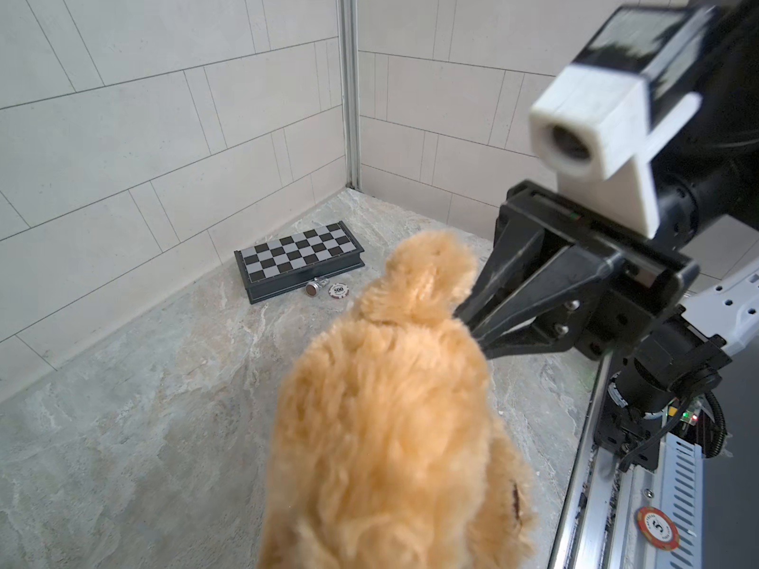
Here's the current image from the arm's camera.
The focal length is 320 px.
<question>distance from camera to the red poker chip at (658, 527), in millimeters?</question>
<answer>364mm</answer>
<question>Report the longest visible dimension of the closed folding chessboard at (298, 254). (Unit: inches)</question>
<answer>9.7in</answer>
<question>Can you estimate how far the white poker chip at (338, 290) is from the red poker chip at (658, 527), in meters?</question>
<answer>0.554m</answer>
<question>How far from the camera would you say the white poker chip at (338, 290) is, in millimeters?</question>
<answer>644mm</answer>
